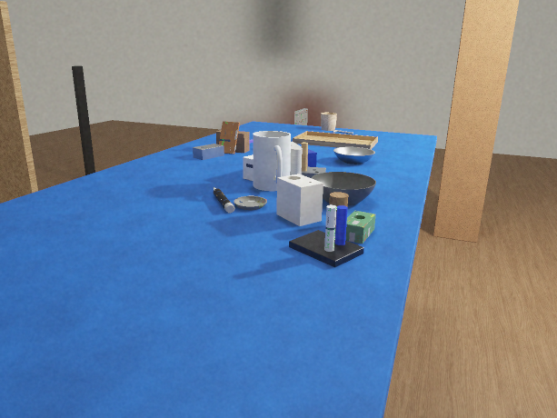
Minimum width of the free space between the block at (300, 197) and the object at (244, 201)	34 millimeters
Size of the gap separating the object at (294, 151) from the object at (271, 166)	19 millimeters
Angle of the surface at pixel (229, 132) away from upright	24°
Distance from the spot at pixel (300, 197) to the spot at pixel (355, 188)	212 millimeters
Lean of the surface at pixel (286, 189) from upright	0°
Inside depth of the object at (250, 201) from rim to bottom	7 millimeters
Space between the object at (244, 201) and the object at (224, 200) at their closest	6 millimeters
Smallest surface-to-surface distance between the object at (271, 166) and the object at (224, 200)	83 millimeters
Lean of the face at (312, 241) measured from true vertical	90°
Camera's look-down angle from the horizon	20°
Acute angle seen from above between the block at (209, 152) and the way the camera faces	41°
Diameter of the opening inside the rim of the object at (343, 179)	121 millimeters
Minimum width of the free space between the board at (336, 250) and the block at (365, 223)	15 millimeters
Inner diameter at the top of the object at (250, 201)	57 millimeters
